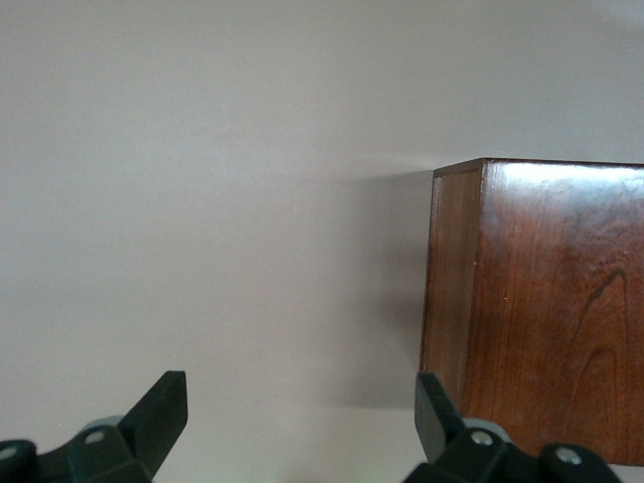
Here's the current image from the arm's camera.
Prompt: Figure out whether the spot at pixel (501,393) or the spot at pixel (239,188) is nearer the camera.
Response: the spot at pixel (501,393)

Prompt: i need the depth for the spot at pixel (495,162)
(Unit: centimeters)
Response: approx. 41.1 cm

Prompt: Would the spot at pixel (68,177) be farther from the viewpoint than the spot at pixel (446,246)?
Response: yes

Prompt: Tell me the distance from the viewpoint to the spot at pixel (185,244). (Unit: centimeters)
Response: approx. 64.4 cm

